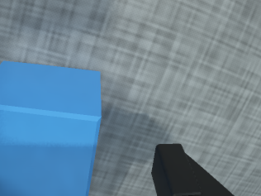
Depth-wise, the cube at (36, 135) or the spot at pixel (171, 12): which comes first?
Of the two, the cube at (36, 135) and the spot at pixel (171, 12), the one nearest the camera is the cube at (36, 135).
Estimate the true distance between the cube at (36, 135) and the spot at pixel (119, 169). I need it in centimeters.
The distance from the cube at (36, 135) to the spot at pixel (119, 169) is 6.5 cm.
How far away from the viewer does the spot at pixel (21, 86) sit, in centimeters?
The spot at pixel (21, 86) sits 9.0 cm from the camera.
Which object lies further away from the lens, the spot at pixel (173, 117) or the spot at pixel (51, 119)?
Between the spot at pixel (173, 117) and the spot at pixel (51, 119), the object deeper in the scene is the spot at pixel (173, 117).
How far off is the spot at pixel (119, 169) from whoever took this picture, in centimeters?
The distance between the camera and the spot at pixel (119, 169) comes out to 13.8 cm.
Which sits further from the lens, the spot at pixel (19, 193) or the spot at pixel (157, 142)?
When the spot at pixel (157, 142) and the spot at pixel (19, 193) are compared by camera distance, the farther is the spot at pixel (157, 142).
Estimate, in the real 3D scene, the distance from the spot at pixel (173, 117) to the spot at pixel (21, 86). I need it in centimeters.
The spot at pixel (173, 117) and the spot at pixel (21, 86) sit about 6.7 cm from each other.
